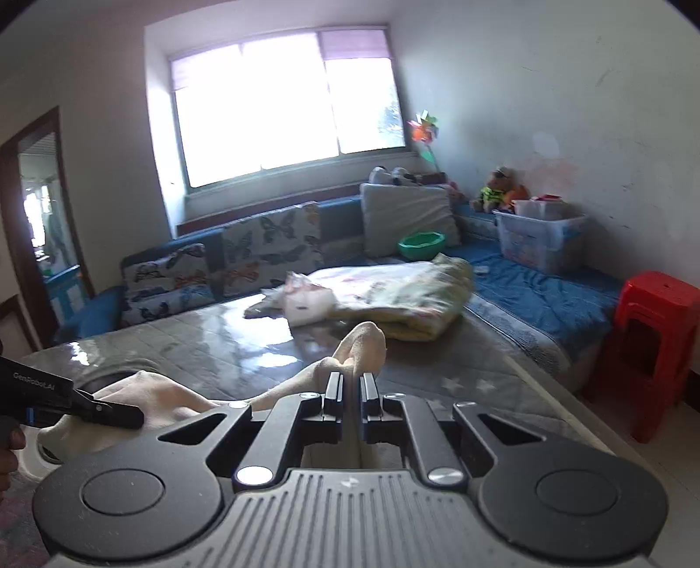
point-to-point distance the point at 248,105–the point at 475,446 (feet) = 10.1
distance camera to the point at 538,123 (feet) = 4.3
nearer the camera, the point at 411,491 or the point at 265,193 = point at 411,491
the point at 475,446 depth estimate (feet) = 0.2
closer to camera (the point at 248,105 vs the point at 560,366) = point at 560,366
viewer distance to the point at 228,131 (feet) = 8.1
d(the point at 265,193, the point at 228,131) (feet) = 2.4
